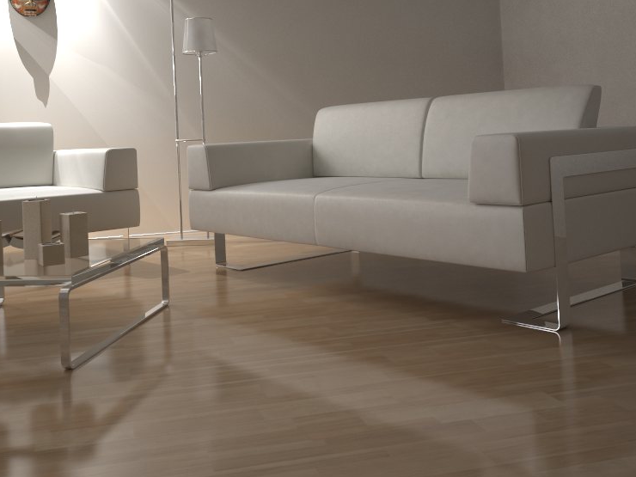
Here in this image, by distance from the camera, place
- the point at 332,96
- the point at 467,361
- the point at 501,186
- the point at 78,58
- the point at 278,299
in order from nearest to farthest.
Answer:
the point at 467,361, the point at 501,186, the point at 278,299, the point at 78,58, the point at 332,96

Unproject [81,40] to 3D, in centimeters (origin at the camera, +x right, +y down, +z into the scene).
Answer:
(-151, -124, 459)

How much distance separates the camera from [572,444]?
1.53m

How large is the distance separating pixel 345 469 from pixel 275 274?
1933 millimetres

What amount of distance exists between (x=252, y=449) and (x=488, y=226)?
1.04 metres

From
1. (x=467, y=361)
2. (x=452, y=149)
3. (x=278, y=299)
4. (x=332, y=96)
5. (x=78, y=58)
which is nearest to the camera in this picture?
(x=467, y=361)

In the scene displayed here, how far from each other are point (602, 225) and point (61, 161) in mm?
2729

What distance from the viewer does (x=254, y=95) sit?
195 inches

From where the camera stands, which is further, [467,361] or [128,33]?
[128,33]

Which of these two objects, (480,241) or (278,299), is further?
(278,299)

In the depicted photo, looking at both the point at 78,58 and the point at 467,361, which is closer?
the point at 467,361

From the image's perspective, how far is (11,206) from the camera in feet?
10.7

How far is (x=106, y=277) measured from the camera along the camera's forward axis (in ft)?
11.3

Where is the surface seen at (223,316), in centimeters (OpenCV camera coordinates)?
(-32, 26, 261)

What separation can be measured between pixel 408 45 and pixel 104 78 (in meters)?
2.12

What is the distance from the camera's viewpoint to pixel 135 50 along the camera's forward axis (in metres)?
4.69

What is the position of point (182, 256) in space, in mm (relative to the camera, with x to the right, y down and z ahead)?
(-703, 92, 3941)

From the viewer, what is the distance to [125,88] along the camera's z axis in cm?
471

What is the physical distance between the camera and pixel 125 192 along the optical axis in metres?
3.64

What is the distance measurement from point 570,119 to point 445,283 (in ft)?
2.58

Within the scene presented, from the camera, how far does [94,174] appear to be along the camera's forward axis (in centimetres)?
362

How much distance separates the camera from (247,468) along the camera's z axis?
1.45 m

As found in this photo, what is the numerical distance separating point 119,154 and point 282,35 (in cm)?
182
